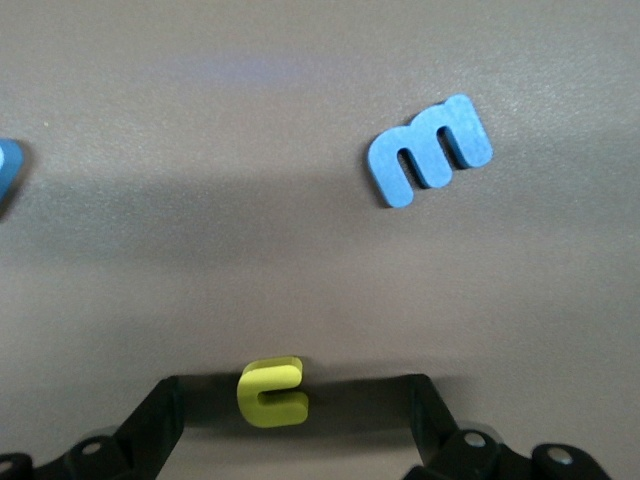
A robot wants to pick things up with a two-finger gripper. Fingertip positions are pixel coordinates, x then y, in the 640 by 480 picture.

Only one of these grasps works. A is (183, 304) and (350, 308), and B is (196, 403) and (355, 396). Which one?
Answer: B

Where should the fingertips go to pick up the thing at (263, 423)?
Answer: [[212, 399], [334, 379]]

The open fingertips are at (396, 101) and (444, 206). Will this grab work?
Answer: Yes

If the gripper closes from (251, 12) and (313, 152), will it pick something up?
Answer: No

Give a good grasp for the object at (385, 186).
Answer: [[392, 87], [452, 216]]

